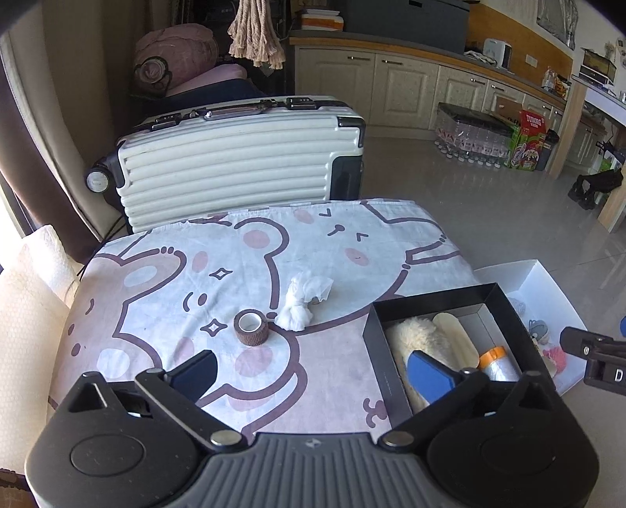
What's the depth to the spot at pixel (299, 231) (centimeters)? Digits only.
52.1
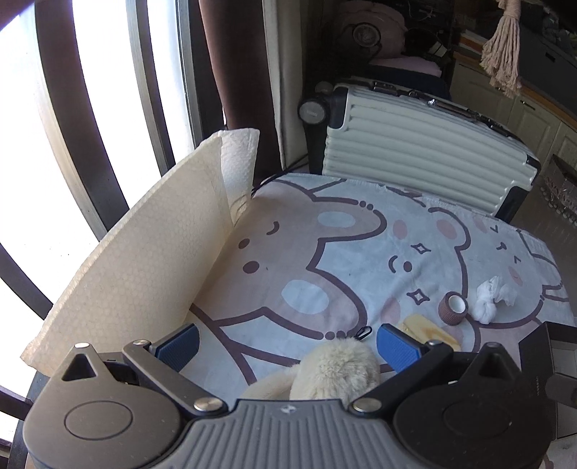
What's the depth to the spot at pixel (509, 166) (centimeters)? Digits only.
39.0
